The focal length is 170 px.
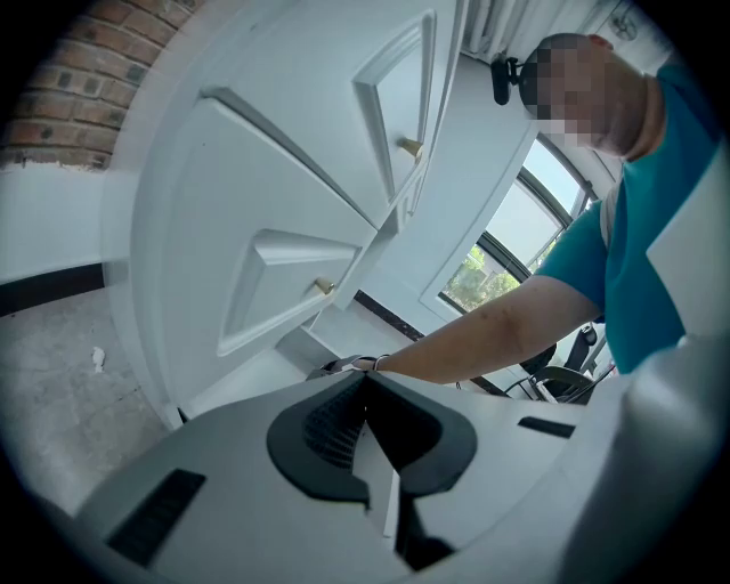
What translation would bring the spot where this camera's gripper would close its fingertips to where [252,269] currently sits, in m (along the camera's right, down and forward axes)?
(-0.092, -0.069, 0.006)

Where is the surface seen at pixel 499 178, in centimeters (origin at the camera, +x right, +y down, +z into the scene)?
(105.6, -87.6, 99.9)

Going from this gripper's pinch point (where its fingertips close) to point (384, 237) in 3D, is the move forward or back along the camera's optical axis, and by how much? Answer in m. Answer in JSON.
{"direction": "forward", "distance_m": 0.847}

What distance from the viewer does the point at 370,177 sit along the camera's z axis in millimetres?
184

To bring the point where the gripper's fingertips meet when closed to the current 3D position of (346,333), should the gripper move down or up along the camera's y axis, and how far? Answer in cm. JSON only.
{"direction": "down", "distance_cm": 24.1}

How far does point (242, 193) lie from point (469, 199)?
1.471 metres

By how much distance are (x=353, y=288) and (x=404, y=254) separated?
0.488m

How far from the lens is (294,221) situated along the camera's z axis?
0.128 m

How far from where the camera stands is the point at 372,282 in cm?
134.9

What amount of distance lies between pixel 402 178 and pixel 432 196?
105.7 cm

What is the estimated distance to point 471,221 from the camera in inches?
44.36

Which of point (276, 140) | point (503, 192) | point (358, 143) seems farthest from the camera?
point (503, 192)

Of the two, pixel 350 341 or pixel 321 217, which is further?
pixel 350 341

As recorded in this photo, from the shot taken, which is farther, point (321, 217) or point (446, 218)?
point (446, 218)

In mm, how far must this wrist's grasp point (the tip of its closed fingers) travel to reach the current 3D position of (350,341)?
1047

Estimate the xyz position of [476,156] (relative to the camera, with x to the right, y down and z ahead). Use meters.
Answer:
(0.865, -1.031, 0.988)

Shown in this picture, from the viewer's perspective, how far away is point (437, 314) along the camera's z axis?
4.370ft

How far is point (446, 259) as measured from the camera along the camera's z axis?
122.5 centimetres

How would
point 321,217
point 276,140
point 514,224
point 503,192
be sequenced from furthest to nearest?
point 514,224
point 503,192
point 321,217
point 276,140

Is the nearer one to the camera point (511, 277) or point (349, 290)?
point (349, 290)

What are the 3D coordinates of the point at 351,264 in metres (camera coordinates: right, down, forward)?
(-0.027, -0.058, 0.378)

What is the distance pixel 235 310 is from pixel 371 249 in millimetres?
921

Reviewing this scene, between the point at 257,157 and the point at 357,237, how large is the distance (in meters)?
0.237

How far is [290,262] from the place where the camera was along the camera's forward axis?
0.163 metres

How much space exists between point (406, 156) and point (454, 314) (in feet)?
4.400

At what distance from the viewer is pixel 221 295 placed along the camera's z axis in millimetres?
101

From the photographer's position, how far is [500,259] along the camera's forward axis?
1340 millimetres
